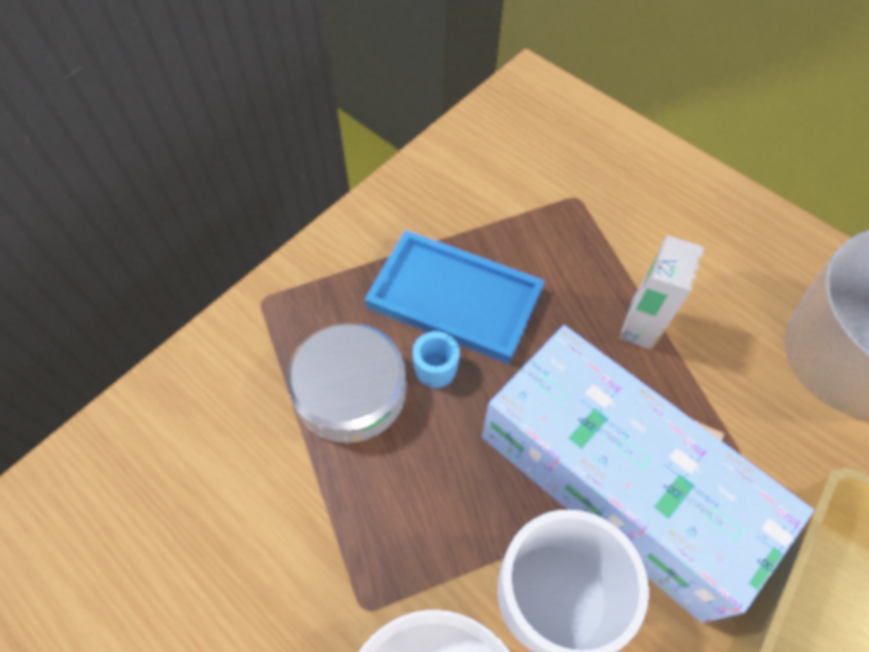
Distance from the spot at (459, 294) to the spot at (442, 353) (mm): 56
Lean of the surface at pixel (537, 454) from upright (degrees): 1
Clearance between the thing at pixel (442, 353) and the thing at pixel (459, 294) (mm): 10
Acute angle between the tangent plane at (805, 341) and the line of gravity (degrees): 7
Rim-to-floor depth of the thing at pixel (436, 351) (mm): 24
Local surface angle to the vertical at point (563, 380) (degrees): 90
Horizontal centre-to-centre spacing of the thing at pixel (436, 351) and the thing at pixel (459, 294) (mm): 65
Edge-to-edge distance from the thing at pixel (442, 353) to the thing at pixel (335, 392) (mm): 9
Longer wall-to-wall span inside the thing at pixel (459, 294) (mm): 112
